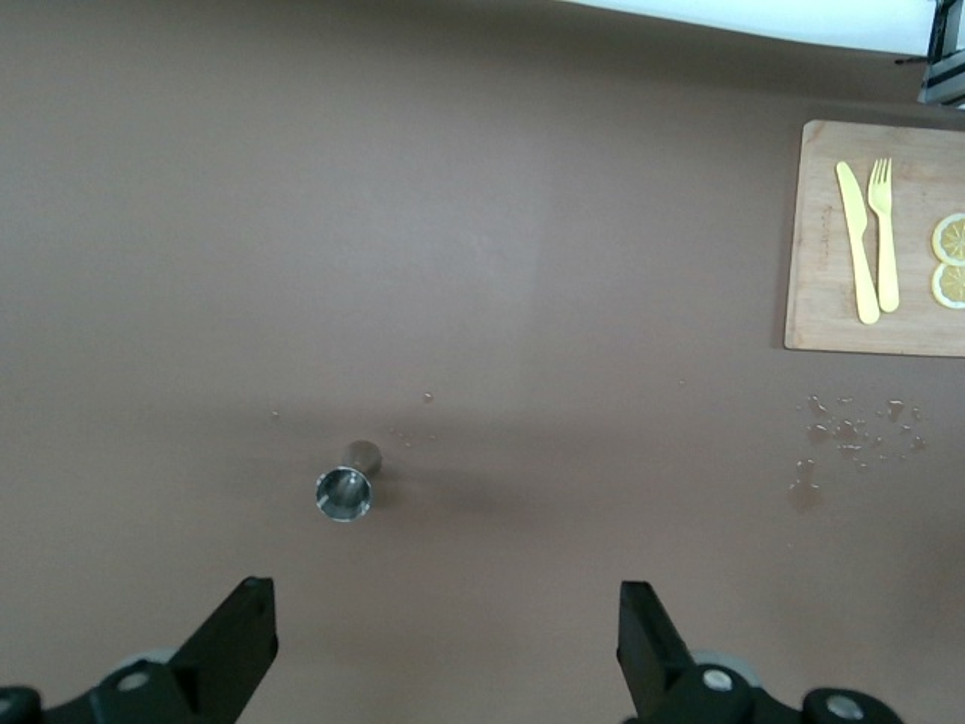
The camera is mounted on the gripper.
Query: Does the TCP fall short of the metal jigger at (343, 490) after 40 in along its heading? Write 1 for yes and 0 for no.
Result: 0
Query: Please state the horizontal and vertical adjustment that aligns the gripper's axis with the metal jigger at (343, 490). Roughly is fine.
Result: It's 12 cm left and 8 cm down.
